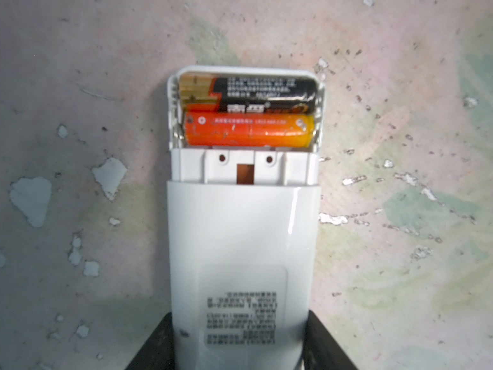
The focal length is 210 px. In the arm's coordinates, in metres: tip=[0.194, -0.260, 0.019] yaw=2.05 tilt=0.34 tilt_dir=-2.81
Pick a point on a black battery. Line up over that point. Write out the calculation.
Black battery: pixel (250, 92)
Where the gripper would land: (235, 320)
Error right in the image ≈ 0.004 m
Error up in the image ≈ 0.085 m
Image right, in the arm's axes = (cos(yaw), sin(yaw)) = (cos(2.05), sin(2.05)) = (-0.461, 0.887)
Image up, in the arm's axes = (-sin(yaw), cos(yaw)) = (-0.887, -0.461)
Move = error right * image right + error up * image up = 0.004 * (-0.461, 0.887) + 0.085 * (-0.887, -0.461) = (-0.077, -0.036) m
New position = tip + move = (0.194, -0.260) + (-0.077, -0.036) = (0.117, -0.296) m
Distance to move = sqrt((-0.077)^2 + (-0.036)^2) = 0.085 m
Lined up before the move (within 0.02 m)? 0.085 >= 0.02, so no
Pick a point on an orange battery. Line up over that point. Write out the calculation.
Orange battery: pixel (247, 129)
Where the gripper would land: (235, 320)
Error right in the image ≈ 0.002 m
Error up in the image ≈ 0.074 m
Image right, in the arm's axes = (cos(yaw), sin(yaw)) = (cos(2.05), sin(2.05)) = (-0.461, 0.887)
Image up, in the arm's axes = (-sin(yaw), cos(yaw)) = (-0.887, -0.461)
Move = error right * image right + error up * image up = 0.002 * (-0.461, 0.887) + 0.074 * (-0.887, -0.461) = (-0.067, -0.032) m
New position = tip + move = (0.194, -0.260) + (-0.067, -0.032) = (0.127, -0.292) m
Distance to move = sqrt((-0.067)^2 + (-0.032)^2) = 0.074 m
Lined up before the move (within 0.02 m)? 0.074 >= 0.02, so no
